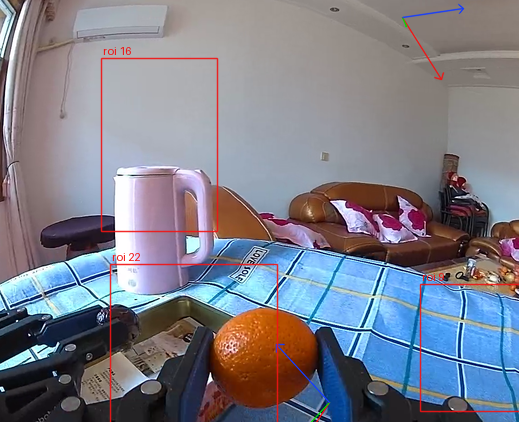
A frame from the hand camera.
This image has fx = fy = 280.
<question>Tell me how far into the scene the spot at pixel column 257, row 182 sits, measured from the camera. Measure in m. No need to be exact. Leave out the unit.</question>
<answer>2.6</answer>
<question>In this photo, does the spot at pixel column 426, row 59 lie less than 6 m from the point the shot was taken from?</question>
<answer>yes</answer>
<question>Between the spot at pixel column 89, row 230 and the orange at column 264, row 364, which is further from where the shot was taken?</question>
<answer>spot at pixel column 89, row 230</answer>
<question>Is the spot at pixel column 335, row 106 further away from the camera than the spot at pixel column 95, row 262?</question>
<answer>yes</answer>
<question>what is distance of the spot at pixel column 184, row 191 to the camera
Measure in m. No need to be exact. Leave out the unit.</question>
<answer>0.5</answer>
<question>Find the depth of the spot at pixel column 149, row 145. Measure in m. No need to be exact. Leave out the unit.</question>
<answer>2.2</answer>
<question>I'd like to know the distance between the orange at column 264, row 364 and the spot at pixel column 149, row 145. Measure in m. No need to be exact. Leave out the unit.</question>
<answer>2.4</answer>
